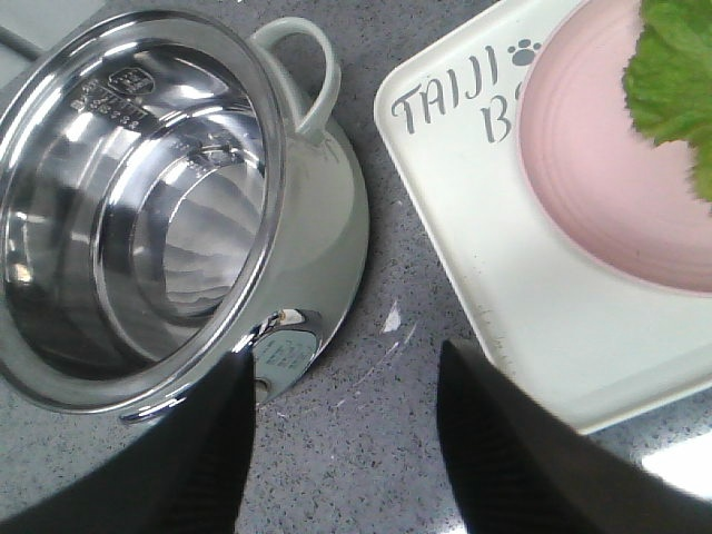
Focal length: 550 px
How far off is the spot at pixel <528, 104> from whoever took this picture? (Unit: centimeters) The depth is 36.3 cm.
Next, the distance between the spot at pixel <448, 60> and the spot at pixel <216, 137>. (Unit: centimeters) It comes to 17.5 cm.
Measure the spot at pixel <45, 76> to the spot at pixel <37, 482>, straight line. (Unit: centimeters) Close to 33.4 cm.
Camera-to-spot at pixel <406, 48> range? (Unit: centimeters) Somewhere near 41.5 cm.
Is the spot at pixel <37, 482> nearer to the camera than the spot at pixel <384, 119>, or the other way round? The spot at pixel <384, 119> sits closer.
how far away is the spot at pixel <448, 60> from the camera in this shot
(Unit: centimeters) I'd estimate 39.2 cm.
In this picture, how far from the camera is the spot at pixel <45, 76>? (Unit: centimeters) 36.4 cm or so.
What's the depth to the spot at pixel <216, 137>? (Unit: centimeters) It's 39.6 cm away.
